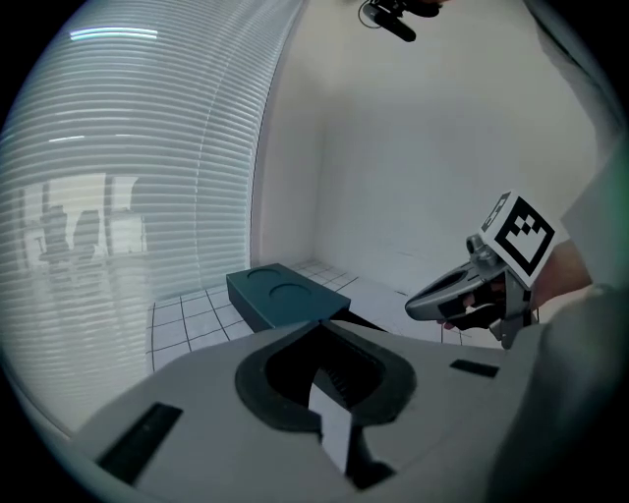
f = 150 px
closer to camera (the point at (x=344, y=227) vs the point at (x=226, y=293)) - The point at (x=226, y=293)
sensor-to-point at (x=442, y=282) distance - 170 mm
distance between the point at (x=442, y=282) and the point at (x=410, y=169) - 388 mm
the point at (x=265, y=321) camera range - 195 mm
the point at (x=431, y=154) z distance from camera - 334 mm
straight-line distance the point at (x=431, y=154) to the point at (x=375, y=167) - 188 mm
